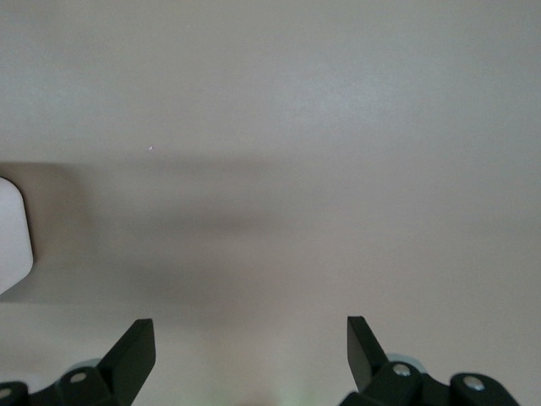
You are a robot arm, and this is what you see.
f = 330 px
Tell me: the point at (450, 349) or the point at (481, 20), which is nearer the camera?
the point at (481, 20)
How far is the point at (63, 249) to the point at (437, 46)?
about 720 millimetres
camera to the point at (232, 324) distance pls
about 622 millimetres
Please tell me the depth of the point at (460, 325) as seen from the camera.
about 603 millimetres
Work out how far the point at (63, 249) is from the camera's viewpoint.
about 597 millimetres
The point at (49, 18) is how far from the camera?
about 506 millimetres
